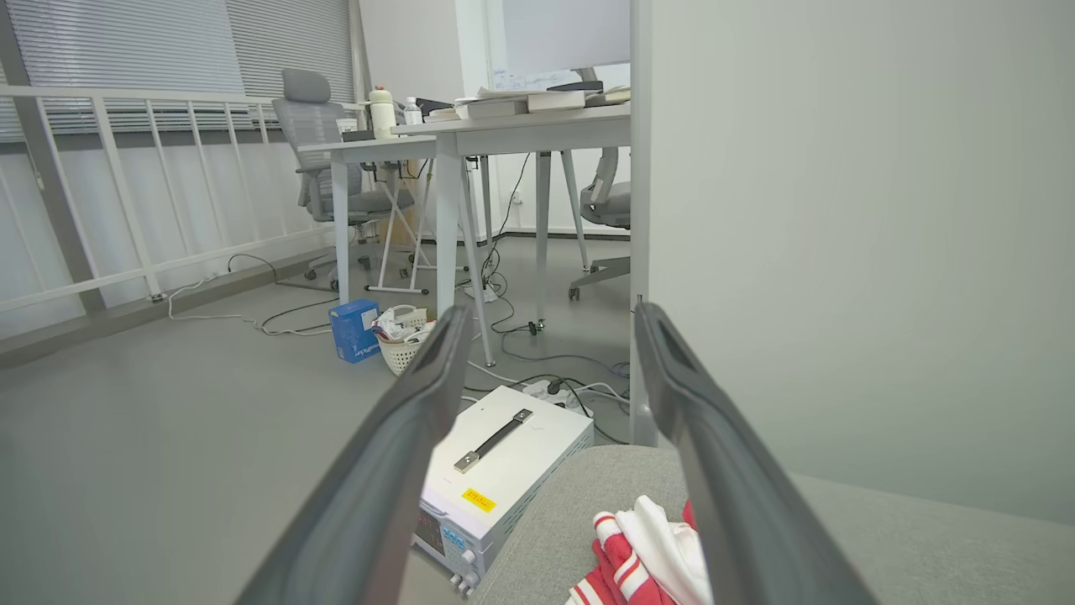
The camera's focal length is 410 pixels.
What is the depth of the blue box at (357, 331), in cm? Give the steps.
Physical size ≈ 21.3 cm
Opposite edges: (350, 302), (364, 358)
Apparent size = sqrt((364 - 350)^2 + (358 - 302)^2) = 58 px
Depth = focal length * physical size / apparent size = 410 * 21.3 / 58 = 150.6 cm
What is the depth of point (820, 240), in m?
0.519
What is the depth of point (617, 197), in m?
1.846
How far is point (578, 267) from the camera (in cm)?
245.0
